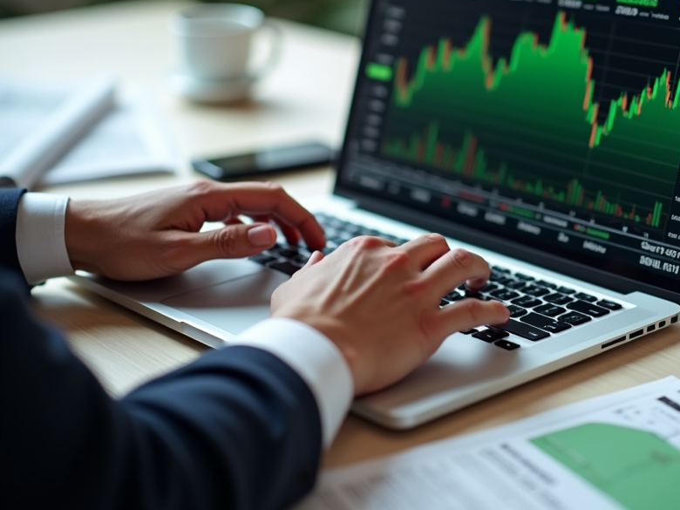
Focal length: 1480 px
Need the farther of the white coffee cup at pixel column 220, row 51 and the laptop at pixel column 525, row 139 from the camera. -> white coffee cup
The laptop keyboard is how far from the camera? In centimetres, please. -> 93.6
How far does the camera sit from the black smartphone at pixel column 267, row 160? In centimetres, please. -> 121.4
